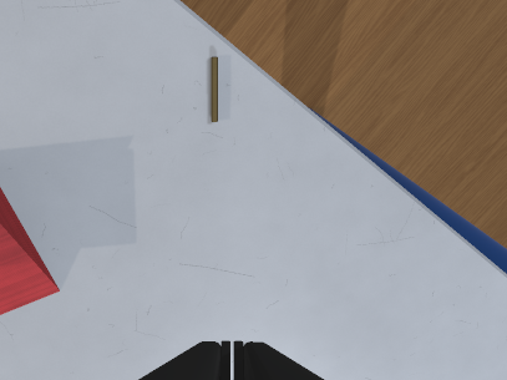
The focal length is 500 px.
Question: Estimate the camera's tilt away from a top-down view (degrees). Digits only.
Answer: 26

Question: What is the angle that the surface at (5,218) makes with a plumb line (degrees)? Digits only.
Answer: 1

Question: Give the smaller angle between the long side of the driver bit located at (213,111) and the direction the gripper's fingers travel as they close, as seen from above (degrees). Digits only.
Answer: 90

